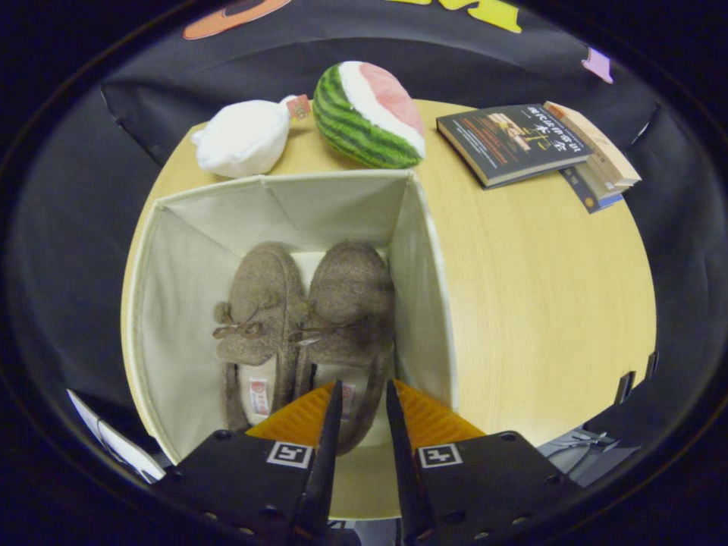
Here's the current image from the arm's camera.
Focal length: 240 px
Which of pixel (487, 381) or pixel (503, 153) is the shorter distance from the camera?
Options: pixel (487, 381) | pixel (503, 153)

pixel (487, 381)

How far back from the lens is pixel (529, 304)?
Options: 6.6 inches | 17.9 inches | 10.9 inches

10.9 inches

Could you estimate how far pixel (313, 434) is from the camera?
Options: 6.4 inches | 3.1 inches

3.1 inches

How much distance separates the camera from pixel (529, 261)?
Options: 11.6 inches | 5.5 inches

11.6 inches

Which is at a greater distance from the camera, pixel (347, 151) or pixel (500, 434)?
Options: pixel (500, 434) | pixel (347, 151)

pixel (347, 151)

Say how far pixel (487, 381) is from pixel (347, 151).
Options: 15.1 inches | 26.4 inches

15.1 inches

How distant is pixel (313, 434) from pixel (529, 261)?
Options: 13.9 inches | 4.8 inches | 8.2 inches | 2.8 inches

13.9 inches

